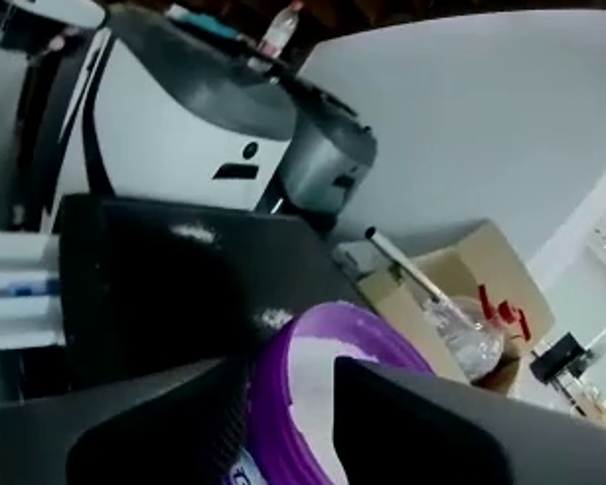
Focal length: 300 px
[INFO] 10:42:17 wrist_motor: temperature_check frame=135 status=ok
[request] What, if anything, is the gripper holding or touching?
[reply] The gripper appears to be holding or touching a purple tub with white contents.
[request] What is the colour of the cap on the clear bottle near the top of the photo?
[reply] Red or pink
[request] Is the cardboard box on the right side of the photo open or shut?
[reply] Open
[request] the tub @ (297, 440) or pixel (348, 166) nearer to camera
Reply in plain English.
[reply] The tub @ (297, 440).
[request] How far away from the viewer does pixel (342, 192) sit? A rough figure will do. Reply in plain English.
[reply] 1.3 meters from the camera.
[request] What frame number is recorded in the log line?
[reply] 135
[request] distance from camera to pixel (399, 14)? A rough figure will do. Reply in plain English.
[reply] 1.3 meters or so.
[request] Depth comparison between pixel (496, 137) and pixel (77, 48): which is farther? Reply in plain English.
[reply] It's pixel (496, 137).
